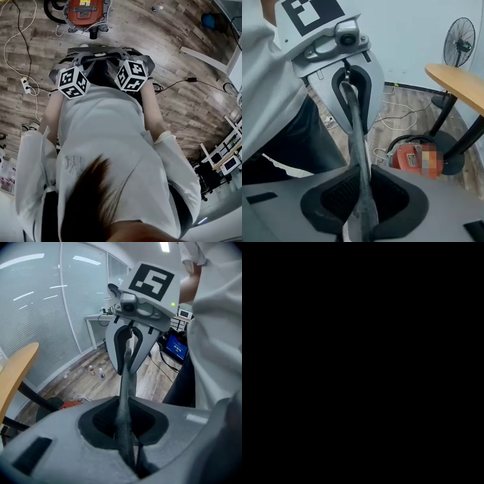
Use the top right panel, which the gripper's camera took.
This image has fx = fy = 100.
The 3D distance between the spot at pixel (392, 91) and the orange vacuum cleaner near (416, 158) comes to 159.4 cm.
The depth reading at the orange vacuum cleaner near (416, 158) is 42.4 cm.
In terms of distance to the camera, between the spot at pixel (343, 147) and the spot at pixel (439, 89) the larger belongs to the spot at pixel (439, 89).
